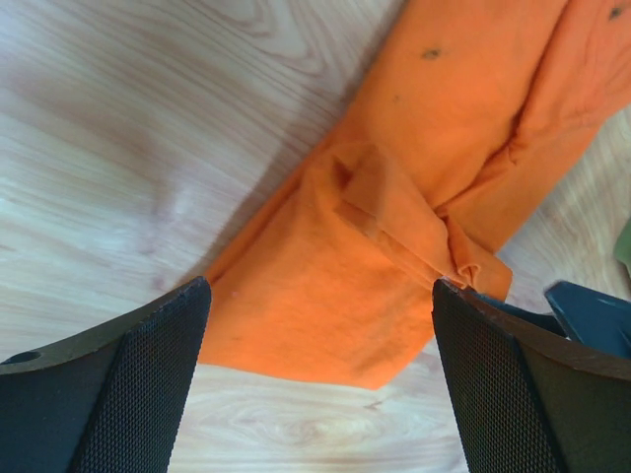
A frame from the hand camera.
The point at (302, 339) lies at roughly 22.5 centimetres from the camera.
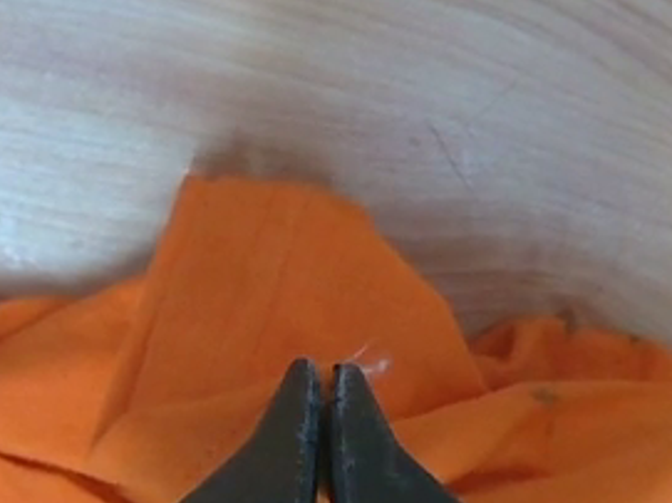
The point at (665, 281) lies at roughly 25.5 centimetres from the camera.
